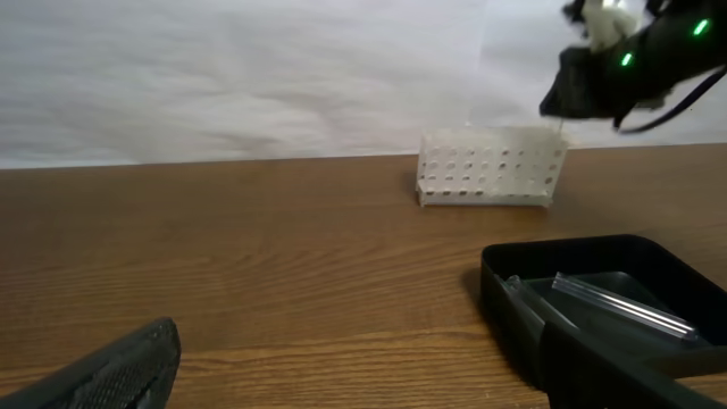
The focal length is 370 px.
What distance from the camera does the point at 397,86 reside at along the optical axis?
58.9cm

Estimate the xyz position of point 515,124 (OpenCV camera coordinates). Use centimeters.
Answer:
(28.3, -14.4, 64.9)

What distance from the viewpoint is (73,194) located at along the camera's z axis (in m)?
0.517

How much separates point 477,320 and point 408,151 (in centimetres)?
37.8

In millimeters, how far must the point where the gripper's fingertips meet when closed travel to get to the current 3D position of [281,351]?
226

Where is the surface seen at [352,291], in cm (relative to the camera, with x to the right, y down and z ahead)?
(-0.3, 8.3, 35.8)

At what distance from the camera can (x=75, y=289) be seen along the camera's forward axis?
0.356 meters

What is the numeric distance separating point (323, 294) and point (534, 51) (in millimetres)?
517

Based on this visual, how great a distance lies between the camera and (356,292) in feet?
1.170

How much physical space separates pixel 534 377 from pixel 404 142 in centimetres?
44.0

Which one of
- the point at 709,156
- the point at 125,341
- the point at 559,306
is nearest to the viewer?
the point at 125,341

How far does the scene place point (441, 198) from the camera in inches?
19.56

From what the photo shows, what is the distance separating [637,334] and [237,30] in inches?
23.03

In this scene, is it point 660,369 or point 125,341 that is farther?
point 660,369

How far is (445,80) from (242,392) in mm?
523

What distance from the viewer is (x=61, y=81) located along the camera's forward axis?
0.530 metres

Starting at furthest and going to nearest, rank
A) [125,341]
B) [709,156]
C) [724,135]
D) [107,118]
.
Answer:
[724,135], [709,156], [107,118], [125,341]

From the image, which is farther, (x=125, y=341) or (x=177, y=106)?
(x=177, y=106)

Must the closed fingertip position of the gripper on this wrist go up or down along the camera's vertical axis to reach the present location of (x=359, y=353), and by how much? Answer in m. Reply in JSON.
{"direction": "down", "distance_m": 0.084}

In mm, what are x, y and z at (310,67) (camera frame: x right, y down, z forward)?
(-68, -210, 560)

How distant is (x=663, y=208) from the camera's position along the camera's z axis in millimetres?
504

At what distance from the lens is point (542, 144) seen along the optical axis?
1.530ft

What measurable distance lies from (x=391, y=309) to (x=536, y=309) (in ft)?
0.430

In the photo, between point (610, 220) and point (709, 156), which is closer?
point (610, 220)

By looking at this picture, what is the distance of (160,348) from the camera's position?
0.091m

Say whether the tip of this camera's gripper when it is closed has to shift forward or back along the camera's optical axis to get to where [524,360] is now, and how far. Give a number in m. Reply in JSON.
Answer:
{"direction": "forward", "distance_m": 0.189}

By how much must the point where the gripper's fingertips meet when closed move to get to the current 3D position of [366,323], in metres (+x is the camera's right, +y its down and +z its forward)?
(0.009, 0.068, 0.227)
